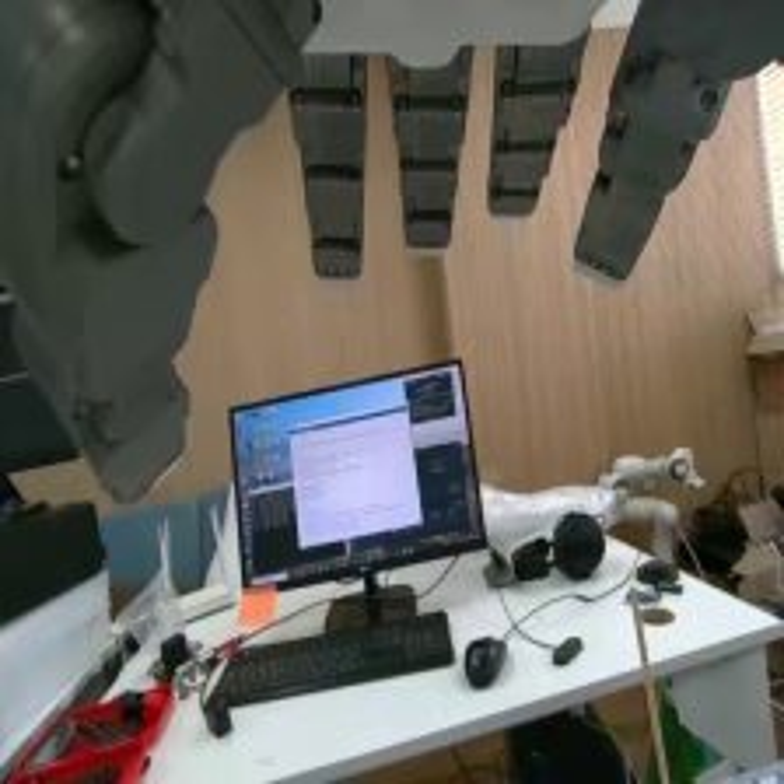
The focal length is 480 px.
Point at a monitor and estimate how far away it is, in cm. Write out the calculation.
Location: (369, 477)
Opposite edges: (240, 506), (476, 472)
Size in pixels = √((476 - 240)² + (506 - 472)²) = 238 px
True size ≈ 52.3 cm
Distance = focal length · true size / size in pixels = 480 · 52.3 / 238 = 105.5 cm
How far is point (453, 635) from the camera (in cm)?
92.0
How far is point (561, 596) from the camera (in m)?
0.977
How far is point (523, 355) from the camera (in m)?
2.678
